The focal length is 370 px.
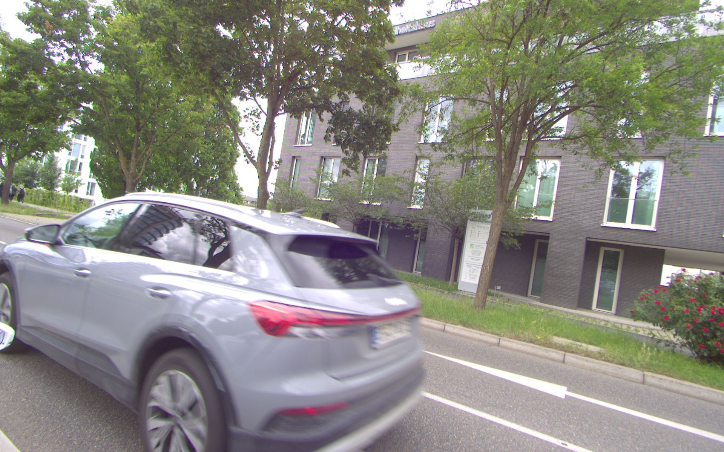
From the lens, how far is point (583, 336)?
23.8ft

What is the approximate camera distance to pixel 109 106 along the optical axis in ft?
62.2

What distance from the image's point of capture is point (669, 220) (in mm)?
13693

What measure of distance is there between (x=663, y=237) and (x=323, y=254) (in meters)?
16.3

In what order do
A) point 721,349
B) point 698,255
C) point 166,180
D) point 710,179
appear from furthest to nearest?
point 166,180 > point 698,255 > point 710,179 > point 721,349

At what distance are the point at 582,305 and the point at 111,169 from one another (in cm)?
3318

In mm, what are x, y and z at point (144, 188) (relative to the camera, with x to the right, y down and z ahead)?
(-18378, -3895, 31253)

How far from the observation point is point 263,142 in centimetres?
1180

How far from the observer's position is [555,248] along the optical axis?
51.7ft

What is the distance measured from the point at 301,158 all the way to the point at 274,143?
40.0ft

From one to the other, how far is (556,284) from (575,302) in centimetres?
98

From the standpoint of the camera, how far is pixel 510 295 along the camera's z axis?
17.0m

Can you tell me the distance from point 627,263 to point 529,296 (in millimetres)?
4135

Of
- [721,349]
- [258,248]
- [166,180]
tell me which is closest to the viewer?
[258,248]

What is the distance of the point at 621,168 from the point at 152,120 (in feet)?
62.0

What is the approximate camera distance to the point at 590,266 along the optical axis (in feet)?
53.0

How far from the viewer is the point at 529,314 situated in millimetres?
9280

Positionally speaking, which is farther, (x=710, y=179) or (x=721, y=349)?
(x=710, y=179)

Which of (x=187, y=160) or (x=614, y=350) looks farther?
(x=187, y=160)

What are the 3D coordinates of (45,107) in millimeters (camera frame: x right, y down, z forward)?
(-14965, -5835, 17518)

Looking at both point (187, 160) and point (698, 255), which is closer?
point (698, 255)

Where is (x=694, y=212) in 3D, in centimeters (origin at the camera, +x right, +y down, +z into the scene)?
(1180, -81, 1330)

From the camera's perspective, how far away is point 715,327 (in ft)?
19.8
